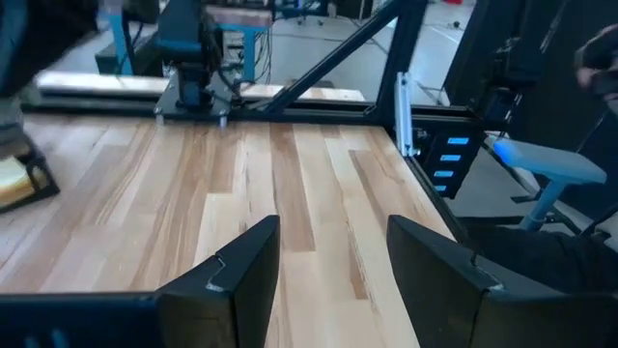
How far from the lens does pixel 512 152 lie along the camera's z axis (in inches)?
29.31

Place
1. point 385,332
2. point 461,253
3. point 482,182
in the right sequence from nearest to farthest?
point 461,253
point 385,332
point 482,182

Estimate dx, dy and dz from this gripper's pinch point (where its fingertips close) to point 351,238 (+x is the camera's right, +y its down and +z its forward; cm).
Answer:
(4.0, 5.7, 27.8)

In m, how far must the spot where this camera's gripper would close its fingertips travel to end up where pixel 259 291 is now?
0.042

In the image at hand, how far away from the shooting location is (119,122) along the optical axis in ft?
1.780

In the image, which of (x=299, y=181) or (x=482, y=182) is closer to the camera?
(x=299, y=181)

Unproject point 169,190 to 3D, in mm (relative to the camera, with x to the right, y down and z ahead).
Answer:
(-190, 19, 418)

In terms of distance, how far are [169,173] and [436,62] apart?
384.7 cm

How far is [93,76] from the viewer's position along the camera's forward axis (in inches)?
26.33

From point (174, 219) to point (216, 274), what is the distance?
13.75 inches

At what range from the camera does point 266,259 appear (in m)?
0.081

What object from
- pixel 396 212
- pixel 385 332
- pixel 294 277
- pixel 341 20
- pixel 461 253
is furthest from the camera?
pixel 341 20

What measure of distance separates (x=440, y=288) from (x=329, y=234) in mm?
317

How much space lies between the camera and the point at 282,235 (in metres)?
0.377

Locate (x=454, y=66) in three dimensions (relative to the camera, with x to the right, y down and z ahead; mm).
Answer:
(1378, -1062, 2995)

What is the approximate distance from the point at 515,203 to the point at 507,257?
1602 mm

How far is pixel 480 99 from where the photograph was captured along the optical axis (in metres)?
0.687

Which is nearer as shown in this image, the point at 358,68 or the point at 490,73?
the point at 490,73

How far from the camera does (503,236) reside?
2.154 ft

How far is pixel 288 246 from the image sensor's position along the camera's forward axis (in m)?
0.365

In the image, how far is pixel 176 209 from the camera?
392mm

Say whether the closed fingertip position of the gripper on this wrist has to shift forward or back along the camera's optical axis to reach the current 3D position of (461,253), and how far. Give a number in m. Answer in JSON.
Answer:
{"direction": "back", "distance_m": 0.034}

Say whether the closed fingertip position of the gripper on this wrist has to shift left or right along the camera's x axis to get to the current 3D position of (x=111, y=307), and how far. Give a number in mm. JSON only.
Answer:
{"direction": "left", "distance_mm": 32}

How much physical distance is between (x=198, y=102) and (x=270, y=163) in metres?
0.188

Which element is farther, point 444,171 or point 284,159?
point 444,171

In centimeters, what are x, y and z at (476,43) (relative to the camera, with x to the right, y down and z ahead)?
(139.5, -111.8, 261.8)

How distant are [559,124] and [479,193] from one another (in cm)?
69.8
